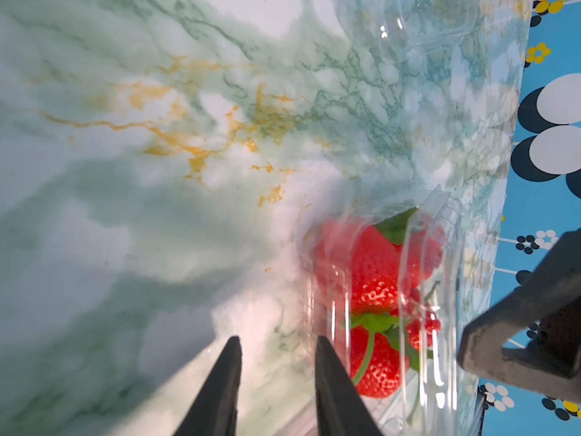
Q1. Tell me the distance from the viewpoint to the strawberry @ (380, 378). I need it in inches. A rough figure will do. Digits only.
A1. 5

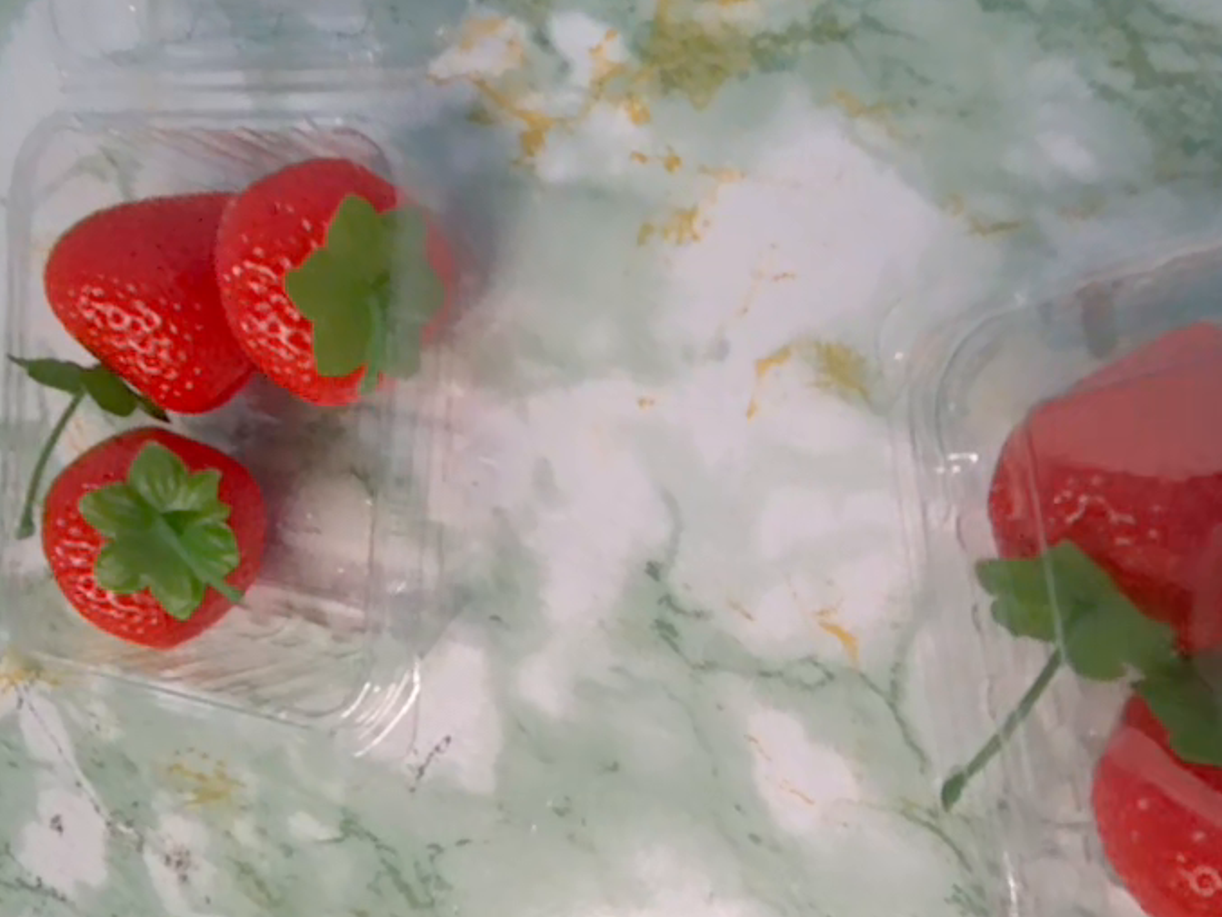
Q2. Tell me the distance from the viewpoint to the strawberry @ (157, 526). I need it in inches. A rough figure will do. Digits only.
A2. 9

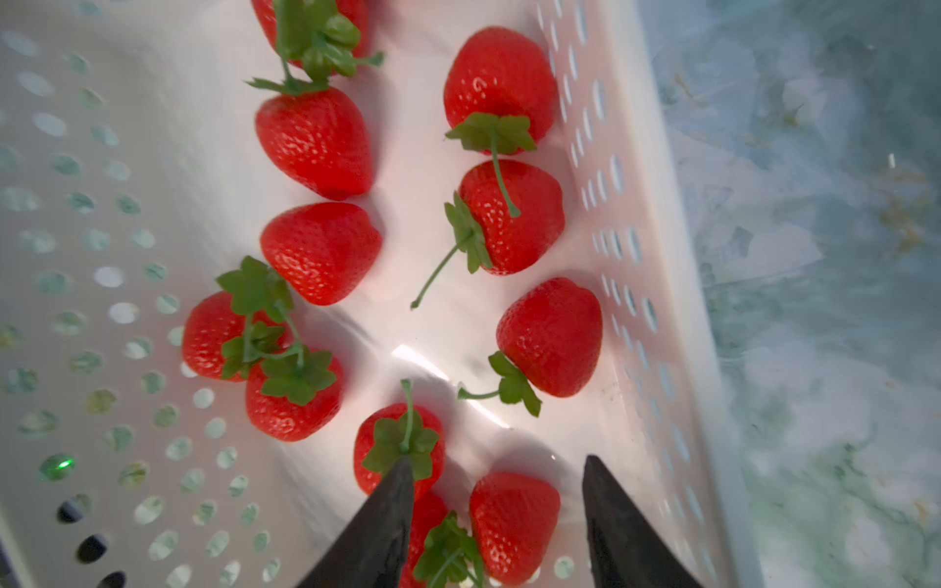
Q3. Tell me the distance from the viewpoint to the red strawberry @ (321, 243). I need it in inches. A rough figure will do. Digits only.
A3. 5

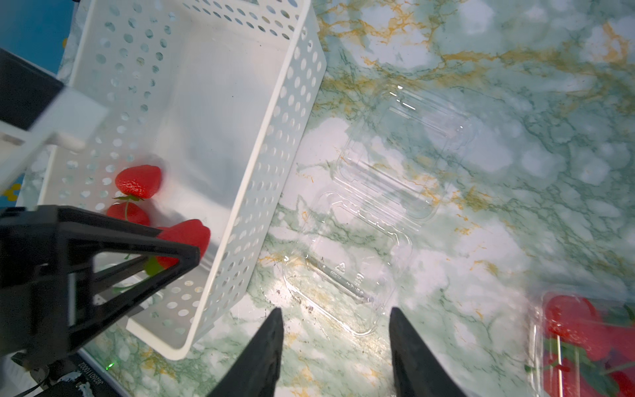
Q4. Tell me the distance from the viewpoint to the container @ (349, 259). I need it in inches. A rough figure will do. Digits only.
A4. 9

